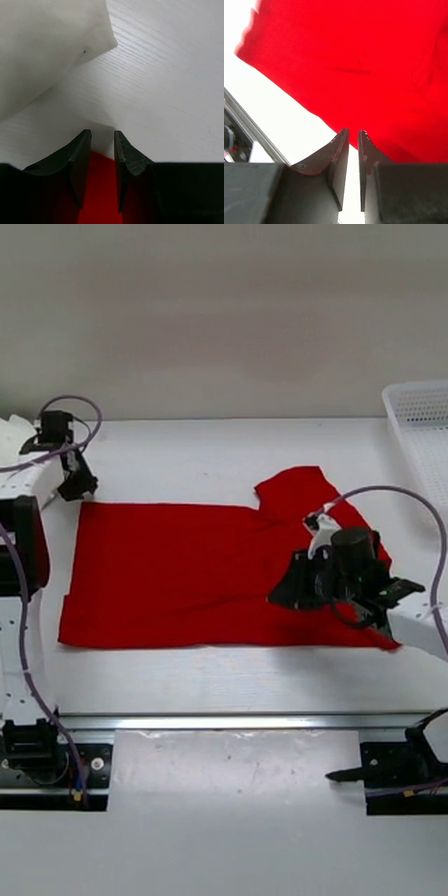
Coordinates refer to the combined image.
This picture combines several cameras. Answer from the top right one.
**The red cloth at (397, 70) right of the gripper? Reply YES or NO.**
YES

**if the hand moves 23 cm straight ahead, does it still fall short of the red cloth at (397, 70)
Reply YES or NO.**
NO

